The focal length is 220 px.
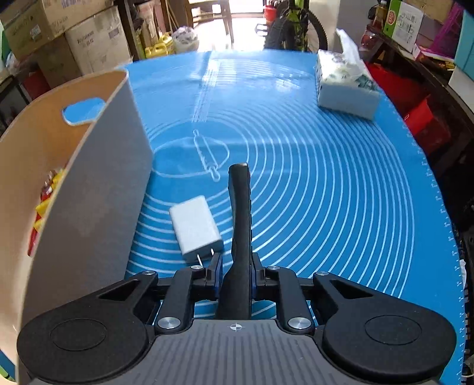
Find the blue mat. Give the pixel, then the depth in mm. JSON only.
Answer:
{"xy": [311, 183], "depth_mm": 221}

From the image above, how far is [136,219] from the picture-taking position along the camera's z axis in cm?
19.9

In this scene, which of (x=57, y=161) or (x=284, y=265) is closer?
(x=284, y=265)

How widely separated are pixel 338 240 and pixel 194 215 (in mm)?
132

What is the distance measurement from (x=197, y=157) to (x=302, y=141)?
4.99 inches

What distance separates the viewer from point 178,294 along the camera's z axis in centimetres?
7.3

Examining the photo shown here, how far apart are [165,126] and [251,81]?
16.4 cm

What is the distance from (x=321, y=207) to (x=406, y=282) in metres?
0.121

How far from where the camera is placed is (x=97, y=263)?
130 mm

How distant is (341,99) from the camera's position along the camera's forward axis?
260 mm

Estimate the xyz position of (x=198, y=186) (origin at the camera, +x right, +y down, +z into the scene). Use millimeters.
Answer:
(-39, -23, 226)

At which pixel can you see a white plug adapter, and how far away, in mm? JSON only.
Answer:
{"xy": [197, 227], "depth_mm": 177}

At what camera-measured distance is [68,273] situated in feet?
0.312

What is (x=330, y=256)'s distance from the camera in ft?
0.600

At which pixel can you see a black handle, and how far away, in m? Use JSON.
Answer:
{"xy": [240, 213], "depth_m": 0.148}

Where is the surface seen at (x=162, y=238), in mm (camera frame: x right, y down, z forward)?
(-69, 28, 200)

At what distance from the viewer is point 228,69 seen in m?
0.351

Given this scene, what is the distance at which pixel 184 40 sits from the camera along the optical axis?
4.115 feet

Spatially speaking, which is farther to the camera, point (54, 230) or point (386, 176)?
point (386, 176)

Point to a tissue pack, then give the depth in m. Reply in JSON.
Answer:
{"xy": [346, 86], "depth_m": 0.240}

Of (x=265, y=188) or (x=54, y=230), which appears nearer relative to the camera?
(x=54, y=230)
